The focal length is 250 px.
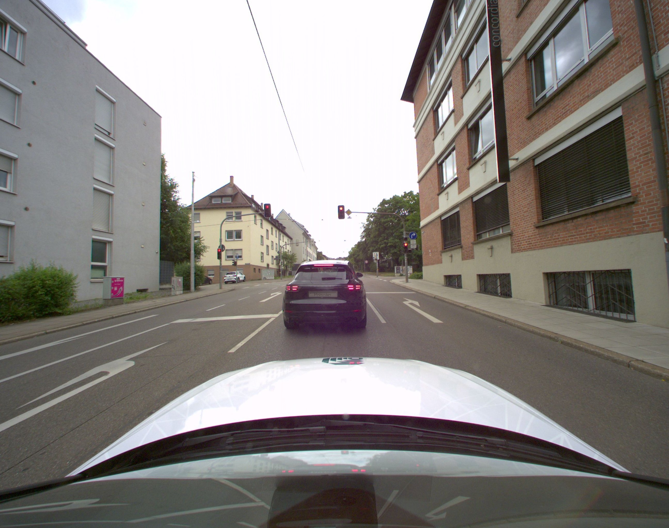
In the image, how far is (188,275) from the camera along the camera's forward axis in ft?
58.0

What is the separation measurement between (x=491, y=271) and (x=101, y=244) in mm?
20020

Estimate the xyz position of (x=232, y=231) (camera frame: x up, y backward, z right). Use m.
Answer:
(4.71, -37.87, -16.19)

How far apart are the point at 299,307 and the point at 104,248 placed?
15.2 meters

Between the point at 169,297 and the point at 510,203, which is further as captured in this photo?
the point at 169,297

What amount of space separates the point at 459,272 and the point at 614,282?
7.67 metres

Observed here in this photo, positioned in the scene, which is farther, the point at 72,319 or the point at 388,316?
the point at 72,319

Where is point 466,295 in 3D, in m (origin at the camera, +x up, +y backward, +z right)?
(-1.39, -10.61, 5.37)

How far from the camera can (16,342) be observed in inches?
243

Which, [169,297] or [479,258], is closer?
[479,258]

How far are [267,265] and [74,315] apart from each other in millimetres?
36643

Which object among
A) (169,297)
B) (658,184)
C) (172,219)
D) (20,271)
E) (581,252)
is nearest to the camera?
(658,184)

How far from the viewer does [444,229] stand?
1595cm

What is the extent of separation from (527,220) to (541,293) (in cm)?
246

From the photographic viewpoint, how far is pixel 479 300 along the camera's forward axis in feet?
30.3

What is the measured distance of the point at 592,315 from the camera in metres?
6.18

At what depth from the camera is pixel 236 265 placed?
101ft

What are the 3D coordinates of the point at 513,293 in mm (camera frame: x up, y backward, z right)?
(-1146, -9377, 6516)

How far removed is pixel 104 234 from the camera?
1377 cm

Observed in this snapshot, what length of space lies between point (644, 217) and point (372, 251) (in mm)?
38658

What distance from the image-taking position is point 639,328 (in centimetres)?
504

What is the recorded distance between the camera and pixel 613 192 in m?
5.97

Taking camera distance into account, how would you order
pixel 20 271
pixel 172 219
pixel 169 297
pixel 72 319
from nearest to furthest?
pixel 72 319, pixel 20 271, pixel 169 297, pixel 172 219
